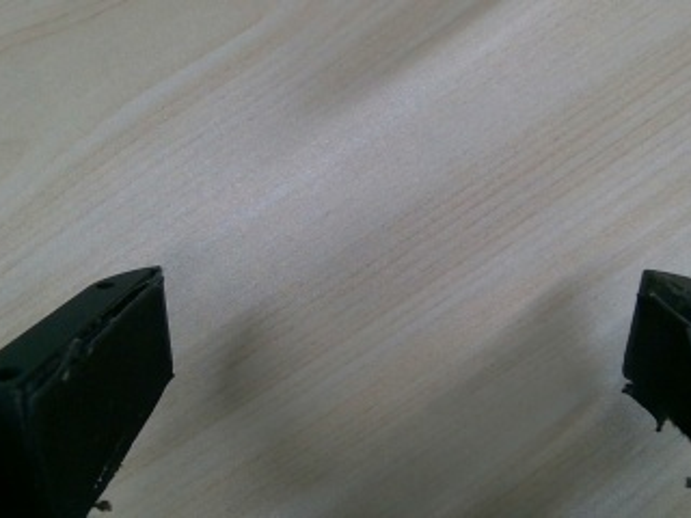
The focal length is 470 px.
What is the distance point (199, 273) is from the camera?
0.120 meters

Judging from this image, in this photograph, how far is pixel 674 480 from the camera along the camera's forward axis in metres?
0.102

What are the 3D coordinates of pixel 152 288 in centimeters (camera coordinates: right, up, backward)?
(-3.5, -0.5, -8.4)

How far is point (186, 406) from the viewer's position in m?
0.115

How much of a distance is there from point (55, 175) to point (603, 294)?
0.145 m

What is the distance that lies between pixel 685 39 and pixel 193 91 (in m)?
0.130

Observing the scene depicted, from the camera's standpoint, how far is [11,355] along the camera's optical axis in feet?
0.206

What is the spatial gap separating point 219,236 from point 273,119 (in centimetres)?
3.4

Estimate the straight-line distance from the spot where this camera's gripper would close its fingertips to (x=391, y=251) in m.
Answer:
0.010

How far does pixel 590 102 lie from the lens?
118mm

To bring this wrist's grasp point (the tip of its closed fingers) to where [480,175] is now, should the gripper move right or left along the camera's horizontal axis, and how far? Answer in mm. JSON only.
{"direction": "right", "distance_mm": 22}

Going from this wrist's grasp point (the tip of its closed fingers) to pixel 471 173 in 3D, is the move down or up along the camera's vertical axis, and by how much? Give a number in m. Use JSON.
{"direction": "up", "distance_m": 0.029}

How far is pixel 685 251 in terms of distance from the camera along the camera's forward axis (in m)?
0.110

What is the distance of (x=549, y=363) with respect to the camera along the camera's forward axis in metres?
0.109

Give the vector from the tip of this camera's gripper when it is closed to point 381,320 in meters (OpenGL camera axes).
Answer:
(-0.003, -0.007, -0.001)

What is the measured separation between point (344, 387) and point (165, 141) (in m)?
0.080

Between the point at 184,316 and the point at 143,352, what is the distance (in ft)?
0.120

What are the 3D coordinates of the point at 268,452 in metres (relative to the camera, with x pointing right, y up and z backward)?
(-0.018, -0.046, -0.111)

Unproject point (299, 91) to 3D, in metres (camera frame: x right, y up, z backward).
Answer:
(-0.012, 0.045, -0.125)

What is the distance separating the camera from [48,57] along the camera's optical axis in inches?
5.26

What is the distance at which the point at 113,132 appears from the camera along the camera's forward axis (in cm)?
12.8

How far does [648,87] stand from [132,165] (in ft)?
0.446
